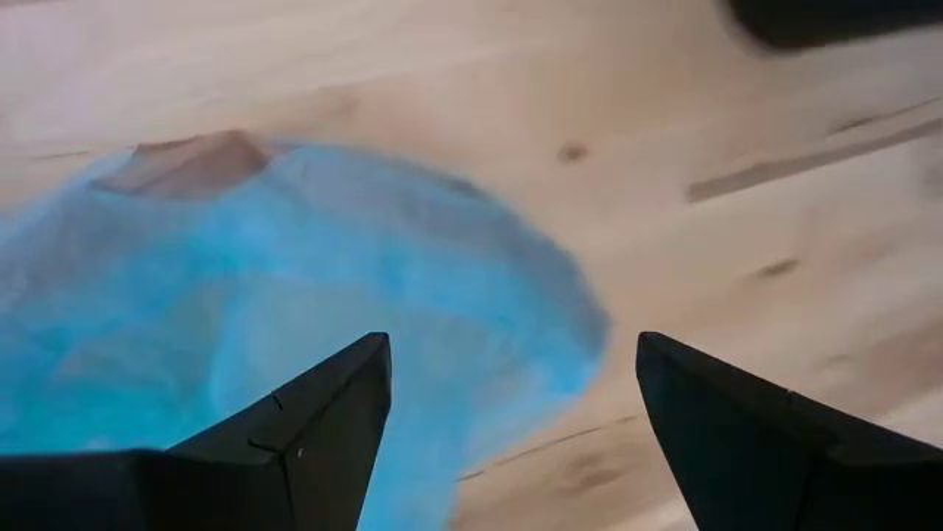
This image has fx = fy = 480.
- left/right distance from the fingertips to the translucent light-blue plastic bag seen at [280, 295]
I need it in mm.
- left by 91 millimetres
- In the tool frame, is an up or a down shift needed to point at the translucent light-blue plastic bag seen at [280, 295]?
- down
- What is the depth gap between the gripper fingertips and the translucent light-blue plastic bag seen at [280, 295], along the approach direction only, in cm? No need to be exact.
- about 8 centimetres
